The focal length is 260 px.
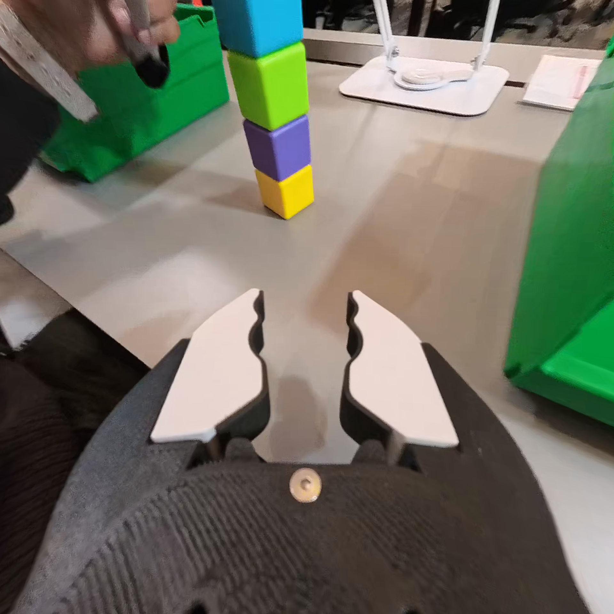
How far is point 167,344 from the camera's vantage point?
20.7 centimetres

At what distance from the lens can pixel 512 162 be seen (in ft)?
0.95

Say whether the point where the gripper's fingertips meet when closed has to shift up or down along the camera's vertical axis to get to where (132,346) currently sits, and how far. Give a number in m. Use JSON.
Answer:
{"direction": "down", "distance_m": 0.039}

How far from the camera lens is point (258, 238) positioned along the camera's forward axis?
26.2 cm

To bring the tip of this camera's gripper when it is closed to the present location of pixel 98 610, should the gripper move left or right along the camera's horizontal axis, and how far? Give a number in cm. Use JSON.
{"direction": "left", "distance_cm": 2.9}

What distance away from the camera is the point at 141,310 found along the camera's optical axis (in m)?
0.23

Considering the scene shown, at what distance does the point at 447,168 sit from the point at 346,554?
1.172 feet

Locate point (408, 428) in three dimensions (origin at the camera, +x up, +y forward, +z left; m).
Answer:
(-0.031, 0.065, -0.026)

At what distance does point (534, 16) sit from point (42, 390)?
2.35m

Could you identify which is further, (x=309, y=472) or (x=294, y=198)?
(x=294, y=198)

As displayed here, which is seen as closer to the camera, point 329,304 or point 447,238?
point 329,304

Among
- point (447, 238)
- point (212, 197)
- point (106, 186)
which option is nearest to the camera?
point (447, 238)

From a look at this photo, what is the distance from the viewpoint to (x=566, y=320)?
4.60 inches

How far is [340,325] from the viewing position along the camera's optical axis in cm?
20.4

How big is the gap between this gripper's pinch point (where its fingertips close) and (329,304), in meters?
0.07

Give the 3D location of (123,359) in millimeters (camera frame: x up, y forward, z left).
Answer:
(-53, 260, 185)

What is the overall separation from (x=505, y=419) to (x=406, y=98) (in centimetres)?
44.2

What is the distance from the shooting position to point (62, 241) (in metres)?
0.28

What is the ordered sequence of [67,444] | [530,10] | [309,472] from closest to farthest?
[309,472]
[67,444]
[530,10]

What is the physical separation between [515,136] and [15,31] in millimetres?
483

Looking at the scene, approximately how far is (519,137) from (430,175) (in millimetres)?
136

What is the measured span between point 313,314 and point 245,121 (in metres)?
0.17

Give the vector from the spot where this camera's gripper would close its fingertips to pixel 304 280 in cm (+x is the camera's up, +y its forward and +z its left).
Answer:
(1.7, 8.4, 0.2)

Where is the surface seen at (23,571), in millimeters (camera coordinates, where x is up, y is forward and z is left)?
(-127, 124, 136)

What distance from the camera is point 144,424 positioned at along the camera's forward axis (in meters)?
0.07

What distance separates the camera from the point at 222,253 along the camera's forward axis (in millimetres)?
256

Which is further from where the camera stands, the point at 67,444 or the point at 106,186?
the point at 106,186
